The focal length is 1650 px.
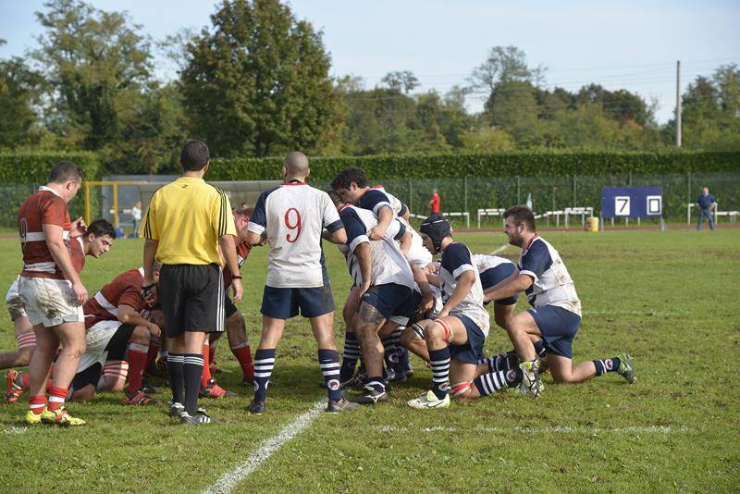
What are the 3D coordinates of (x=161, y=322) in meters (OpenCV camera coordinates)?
(-1.92, 0.69, 15.16)

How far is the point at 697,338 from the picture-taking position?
64.8 ft

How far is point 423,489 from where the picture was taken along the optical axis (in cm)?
950

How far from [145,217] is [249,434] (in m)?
1.96

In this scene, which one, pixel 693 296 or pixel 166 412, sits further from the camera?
pixel 693 296

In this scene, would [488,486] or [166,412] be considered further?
[166,412]

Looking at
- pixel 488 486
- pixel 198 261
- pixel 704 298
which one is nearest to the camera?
pixel 488 486

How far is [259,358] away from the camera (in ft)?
43.9

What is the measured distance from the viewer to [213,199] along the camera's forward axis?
12.6m

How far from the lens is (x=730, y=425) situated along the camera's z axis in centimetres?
1219

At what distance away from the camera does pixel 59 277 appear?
12.3 meters

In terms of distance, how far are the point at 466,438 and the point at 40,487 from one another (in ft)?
10.7

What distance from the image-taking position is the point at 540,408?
1338cm

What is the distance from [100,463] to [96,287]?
2058cm

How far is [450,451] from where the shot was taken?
10930 mm

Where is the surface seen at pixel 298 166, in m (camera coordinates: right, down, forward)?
(-0.59, -0.66, 13.48)

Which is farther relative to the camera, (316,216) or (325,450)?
(316,216)

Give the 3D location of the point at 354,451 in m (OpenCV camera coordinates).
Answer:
(-0.10, 1.36, 10.94)

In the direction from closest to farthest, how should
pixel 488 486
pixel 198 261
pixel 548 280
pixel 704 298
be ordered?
pixel 488 486 → pixel 198 261 → pixel 548 280 → pixel 704 298

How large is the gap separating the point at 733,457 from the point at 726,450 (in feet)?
1.05

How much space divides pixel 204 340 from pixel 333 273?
71.3 ft

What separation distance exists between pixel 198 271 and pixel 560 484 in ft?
12.7

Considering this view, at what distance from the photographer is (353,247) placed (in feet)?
46.2
